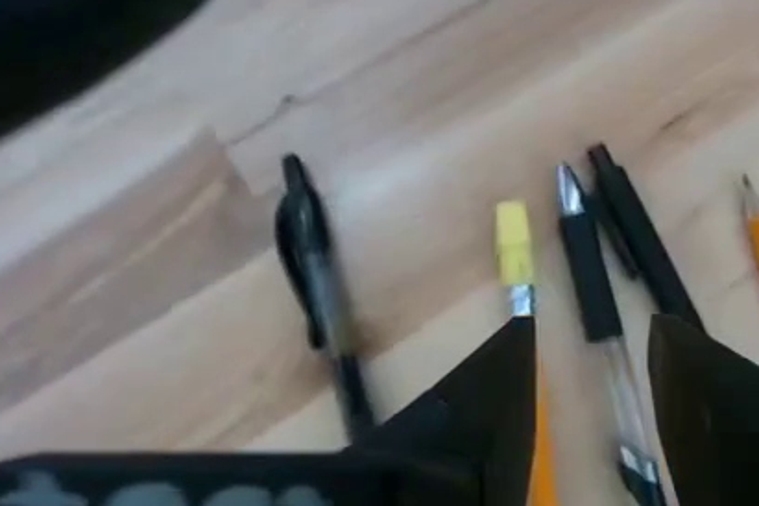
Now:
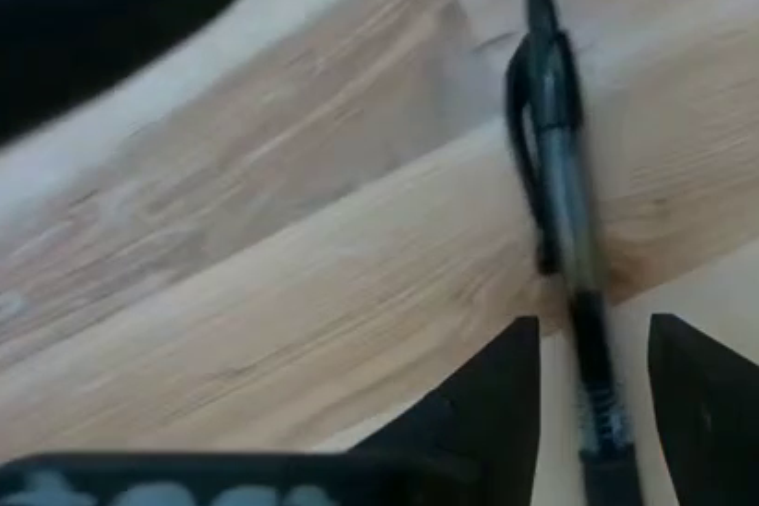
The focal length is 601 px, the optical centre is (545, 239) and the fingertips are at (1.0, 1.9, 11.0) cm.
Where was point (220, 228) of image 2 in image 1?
[52, 354]
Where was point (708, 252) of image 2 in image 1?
[423, 318]
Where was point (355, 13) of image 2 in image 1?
[159, 186]
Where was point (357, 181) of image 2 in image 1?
[171, 302]
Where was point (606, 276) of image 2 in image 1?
[357, 345]
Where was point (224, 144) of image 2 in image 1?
[49, 292]
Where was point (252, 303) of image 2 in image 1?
[85, 409]
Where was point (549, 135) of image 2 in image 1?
[307, 255]
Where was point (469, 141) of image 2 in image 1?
[253, 265]
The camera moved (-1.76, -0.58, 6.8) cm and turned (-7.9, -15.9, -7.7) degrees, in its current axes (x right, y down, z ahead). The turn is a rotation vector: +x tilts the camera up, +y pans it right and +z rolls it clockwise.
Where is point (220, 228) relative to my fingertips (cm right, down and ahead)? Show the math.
In image 1: (52, 354)
Lens distortion: too large to triangulate
Depth by eye ≈ 12.4 cm
Right of the camera = (x - centre x) × depth / focal length = (220 - 545) × 12.4 / 601 = -6.7 cm
Down from the camera = (y - centre y) × depth / focal length = (228 - 239) × 12.4 / 601 = -0.2 cm
Offset = (right, down, depth) - fingertips = (-6.7, -0.2, 12.4) - (1.0, 1.9, 11.0) = (-7.7, -2.1, 1.4) cm
Between the fingers? no
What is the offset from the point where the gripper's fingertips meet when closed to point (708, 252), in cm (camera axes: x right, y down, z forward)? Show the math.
In image 1: (423, 318)
Lens distortion: small
With the camera's turn undone = (423, 318) rotated by (7.9, 15.9, 7.7) degrees = (588, 228)
Parallax in x = 588 - 708 = -120 px
Pixels from centre = 588 - 545 = 43 px
Depth = (focal length × move right - pixels from centre × move ahead) / parallax = (601 × (-1.76) - 43 × 6.8) / (-120) = (-1057.76 - 292.4) / (-120) = -1350.16 / (-120) = 11.3 cm
Right of the camera = (x - centre x) × depth / focal length = (708 - 545) × 11.3 / 601 = 3.1 cm
Down from the camera = (y - centre y) × depth / focal length = (252 - 239) × 11.3 / 601 = 0.2 cm
Offset = (right, down, depth) - fingertips = (3.1, 0.2, 11.3) - (1.0, 1.9, 11.0) = (2.1, -1.7, 0.3) cm
Between the fingers? maybe
